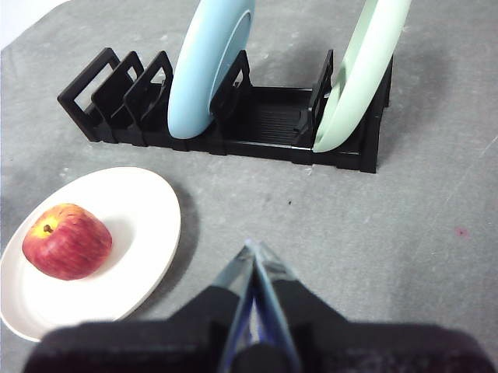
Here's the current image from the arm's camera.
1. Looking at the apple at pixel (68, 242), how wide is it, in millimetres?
About 74 millimetres.
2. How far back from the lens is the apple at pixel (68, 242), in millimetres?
Estimated at 322 millimetres.
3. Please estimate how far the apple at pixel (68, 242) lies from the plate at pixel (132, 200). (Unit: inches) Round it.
4 inches
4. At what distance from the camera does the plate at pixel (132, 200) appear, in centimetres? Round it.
The depth is 42 centimetres.
